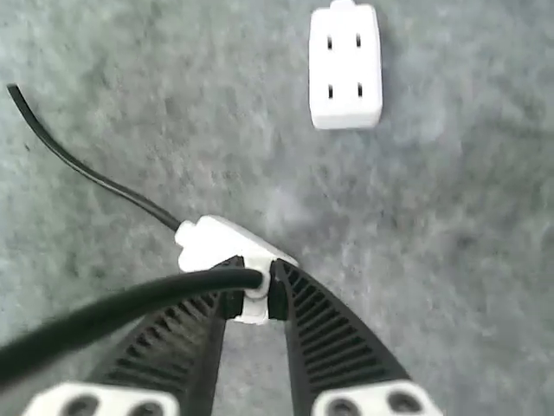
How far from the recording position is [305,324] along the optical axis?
101mm

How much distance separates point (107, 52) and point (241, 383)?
182mm

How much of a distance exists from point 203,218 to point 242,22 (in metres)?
0.10

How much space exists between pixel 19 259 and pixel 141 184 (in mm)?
82

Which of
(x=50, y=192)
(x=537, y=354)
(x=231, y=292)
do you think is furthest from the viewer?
(x=50, y=192)

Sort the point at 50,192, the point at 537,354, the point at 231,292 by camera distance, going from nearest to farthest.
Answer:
the point at 231,292
the point at 537,354
the point at 50,192

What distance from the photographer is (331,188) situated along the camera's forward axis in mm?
182

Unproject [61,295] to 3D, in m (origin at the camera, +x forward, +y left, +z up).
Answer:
(0.206, 0.118, -0.046)

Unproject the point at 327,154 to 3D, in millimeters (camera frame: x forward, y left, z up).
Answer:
(183, -19, 25)

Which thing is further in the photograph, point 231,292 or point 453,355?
point 453,355

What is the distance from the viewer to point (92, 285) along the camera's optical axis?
203 mm

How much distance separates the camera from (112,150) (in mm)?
204

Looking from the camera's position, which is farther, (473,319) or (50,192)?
(50,192)

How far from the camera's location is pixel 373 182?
0.585ft

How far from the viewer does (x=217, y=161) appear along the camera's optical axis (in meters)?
0.19

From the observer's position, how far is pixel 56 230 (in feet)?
0.68

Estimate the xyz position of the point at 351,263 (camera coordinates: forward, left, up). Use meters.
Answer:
(0.179, -0.030, -0.025)

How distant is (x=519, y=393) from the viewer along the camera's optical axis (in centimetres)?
16.3

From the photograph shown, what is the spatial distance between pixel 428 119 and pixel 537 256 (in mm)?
74

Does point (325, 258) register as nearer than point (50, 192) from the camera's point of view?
Yes

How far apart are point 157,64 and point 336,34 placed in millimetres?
95

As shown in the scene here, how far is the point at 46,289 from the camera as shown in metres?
0.21

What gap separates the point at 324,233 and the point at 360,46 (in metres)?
0.08
